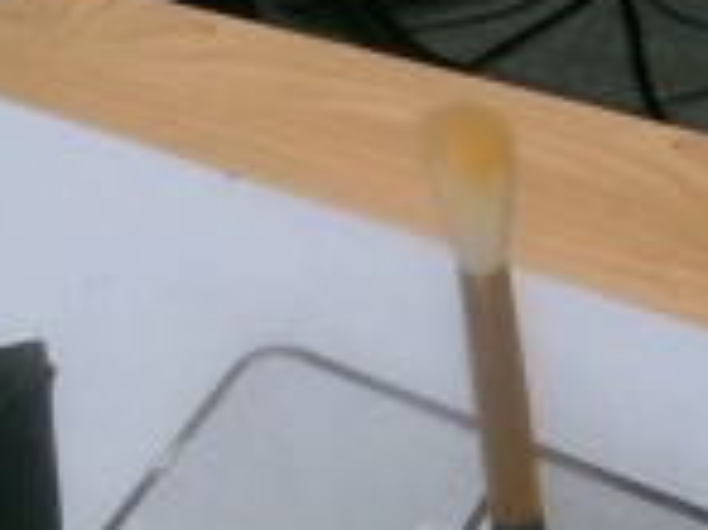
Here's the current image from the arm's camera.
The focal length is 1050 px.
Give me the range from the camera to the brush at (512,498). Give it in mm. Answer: 140mm.
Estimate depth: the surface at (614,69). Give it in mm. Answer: 1393mm.
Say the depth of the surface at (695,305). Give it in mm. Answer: 309mm.
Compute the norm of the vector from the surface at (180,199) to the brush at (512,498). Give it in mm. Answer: 227mm.
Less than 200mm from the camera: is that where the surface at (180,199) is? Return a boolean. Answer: False
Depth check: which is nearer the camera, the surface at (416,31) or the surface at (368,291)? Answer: The surface at (368,291).
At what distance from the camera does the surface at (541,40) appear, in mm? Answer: 1457mm.
